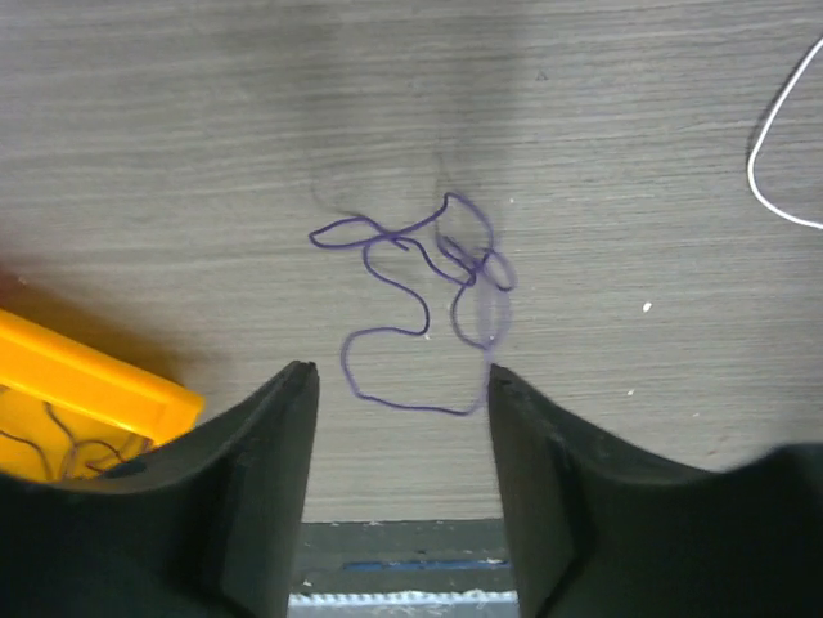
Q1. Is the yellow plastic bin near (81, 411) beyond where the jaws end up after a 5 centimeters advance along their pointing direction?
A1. No

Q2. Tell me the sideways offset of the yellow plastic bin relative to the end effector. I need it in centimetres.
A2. Left by 15.4 centimeters

